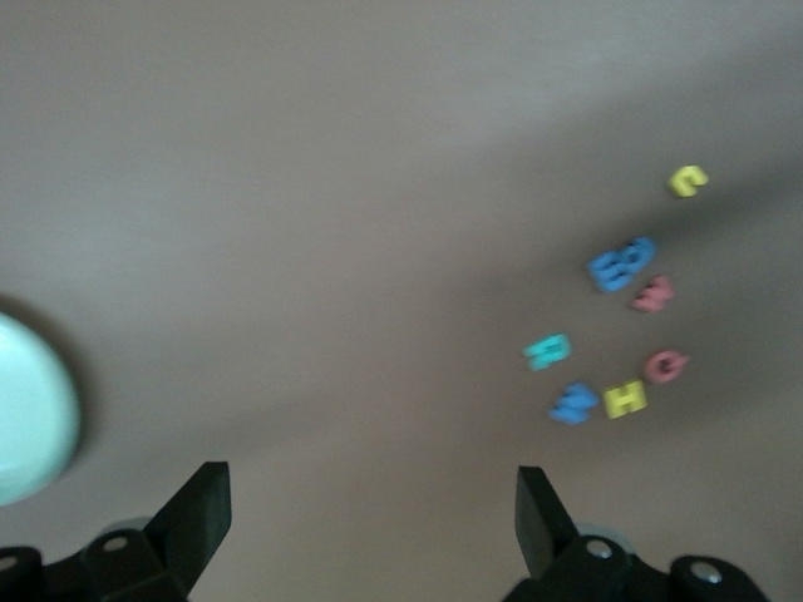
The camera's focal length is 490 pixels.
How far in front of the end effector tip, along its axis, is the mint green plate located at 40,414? 28.0 cm.
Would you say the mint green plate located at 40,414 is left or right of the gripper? Left.
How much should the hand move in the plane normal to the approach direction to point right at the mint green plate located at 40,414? 33.0 cm to the left, 6.4 cm down.
